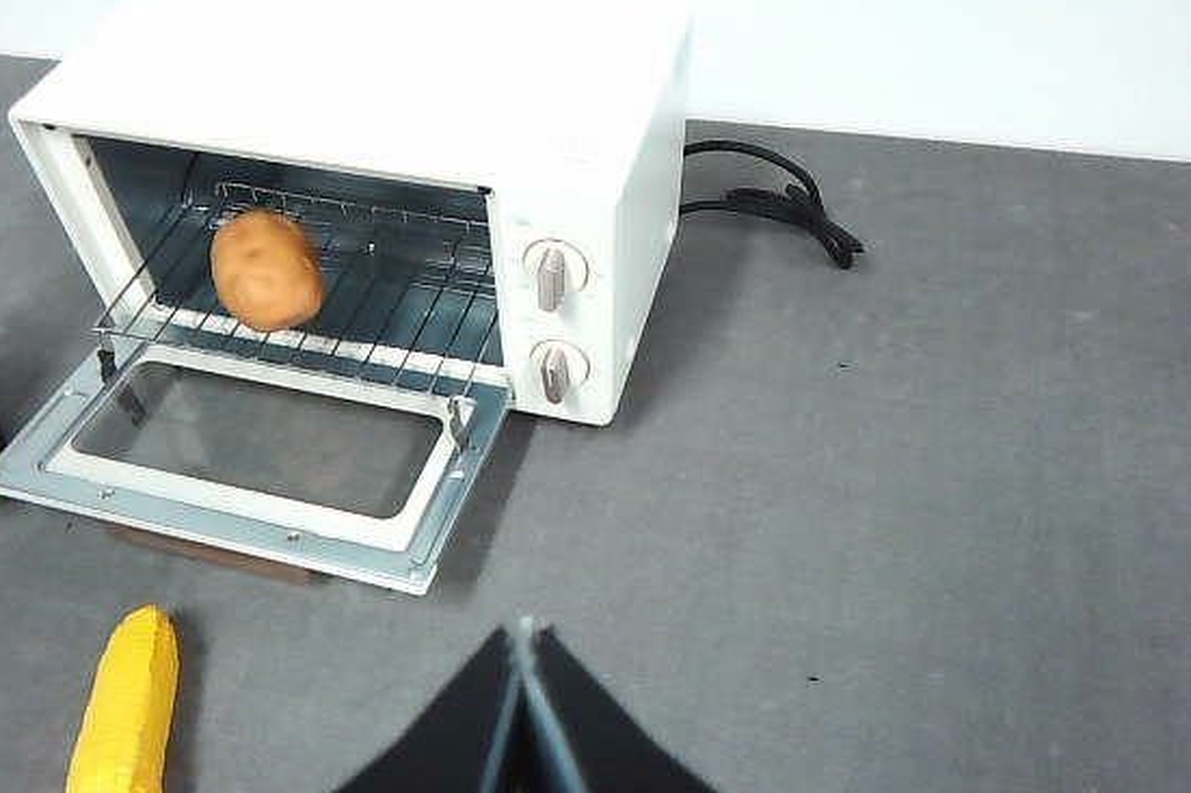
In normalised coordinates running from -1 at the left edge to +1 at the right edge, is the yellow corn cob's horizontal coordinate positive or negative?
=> negative
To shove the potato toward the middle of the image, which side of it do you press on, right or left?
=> left
